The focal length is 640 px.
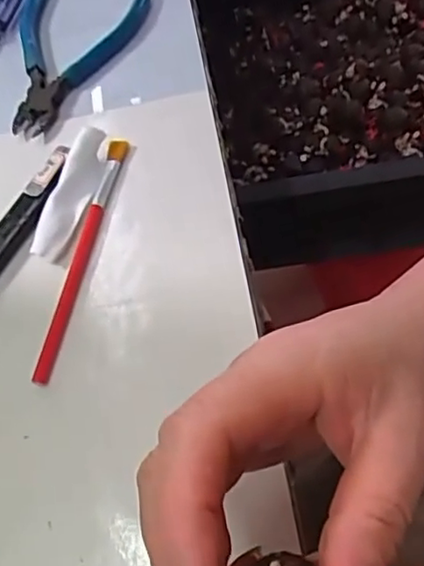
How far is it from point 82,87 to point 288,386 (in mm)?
278

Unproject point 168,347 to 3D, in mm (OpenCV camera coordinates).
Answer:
(-20, 30, 297)

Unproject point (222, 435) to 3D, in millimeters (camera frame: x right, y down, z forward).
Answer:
(2, 38, 156)

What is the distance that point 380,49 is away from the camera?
718 mm

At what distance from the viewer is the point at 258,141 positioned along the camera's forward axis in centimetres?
68.6

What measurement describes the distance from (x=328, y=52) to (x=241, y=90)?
0.103 m

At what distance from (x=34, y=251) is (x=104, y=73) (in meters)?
0.132

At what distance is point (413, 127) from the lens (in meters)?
0.652

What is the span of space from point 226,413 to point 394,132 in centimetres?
56.0

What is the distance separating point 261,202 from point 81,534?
36.8 cm

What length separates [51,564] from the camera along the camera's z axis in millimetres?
248

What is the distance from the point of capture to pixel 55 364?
29.3 cm

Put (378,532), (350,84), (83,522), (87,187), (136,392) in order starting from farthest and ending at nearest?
(350,84)
(87,187)
(136,392)
(83,522)
(378,532)

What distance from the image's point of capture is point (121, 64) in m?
0.396

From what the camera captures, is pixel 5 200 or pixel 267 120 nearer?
pixel 5 200

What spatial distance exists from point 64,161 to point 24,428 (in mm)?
144

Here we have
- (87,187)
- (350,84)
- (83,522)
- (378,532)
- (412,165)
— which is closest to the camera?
(378,532)

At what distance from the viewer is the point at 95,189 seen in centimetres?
34.2

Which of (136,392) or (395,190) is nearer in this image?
(136,392)

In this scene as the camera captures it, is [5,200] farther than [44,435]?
Yes

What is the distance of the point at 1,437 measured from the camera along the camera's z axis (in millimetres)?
281

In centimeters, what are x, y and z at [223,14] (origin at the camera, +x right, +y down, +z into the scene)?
(1.4, -31.7, 80.1)

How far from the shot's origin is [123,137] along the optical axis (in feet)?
1.184
